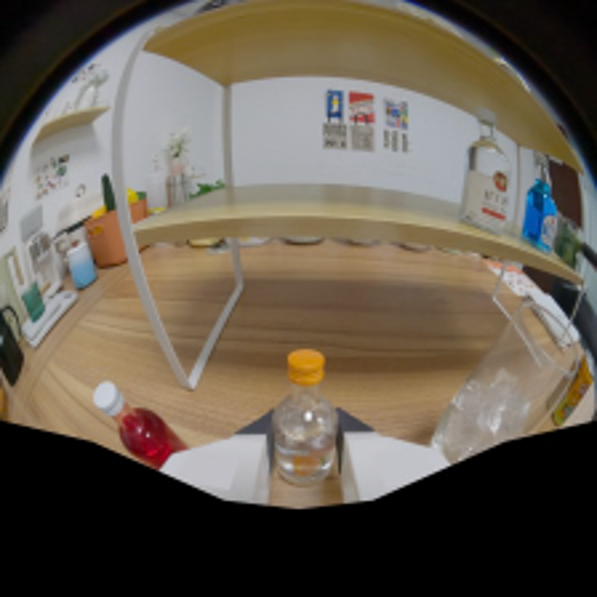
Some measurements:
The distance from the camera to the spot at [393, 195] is 202 millimetres.
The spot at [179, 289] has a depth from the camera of 366 millimetres.
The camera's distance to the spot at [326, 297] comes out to 342 millimetres.
